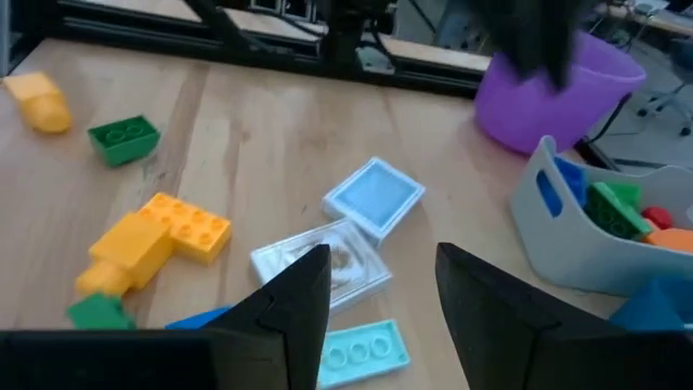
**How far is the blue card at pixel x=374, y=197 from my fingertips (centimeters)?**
Straight-line range from the fingertips to the blue card at pixel x=374, y=197: 22.0cm.

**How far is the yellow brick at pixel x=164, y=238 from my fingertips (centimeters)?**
Straight-line range from the fingertips to the yellow brick at pixel x=164, y=238: 19.3cm.

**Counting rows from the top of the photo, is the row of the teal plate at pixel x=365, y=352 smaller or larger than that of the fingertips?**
The row number is larger for the teal plate at pixel x=365, y=352.

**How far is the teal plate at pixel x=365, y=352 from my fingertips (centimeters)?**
Straight-line range from the fingertips to the teal plate at pixel x=365, y=352: 15.3cm.

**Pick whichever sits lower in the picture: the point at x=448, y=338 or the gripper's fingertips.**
The point at x=448, y=338 is lower in the picture.

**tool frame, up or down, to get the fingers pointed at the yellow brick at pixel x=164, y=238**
For pointing at the yellow brick at pixel x=164, y=238, the required vertical shift in gripper coordinates is down.

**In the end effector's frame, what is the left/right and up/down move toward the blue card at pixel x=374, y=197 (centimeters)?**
Aligning the claw with the blue card at pixel x=374, y=197 in the end effector's frame takes 1.2cm to the right and 6.1cm down.

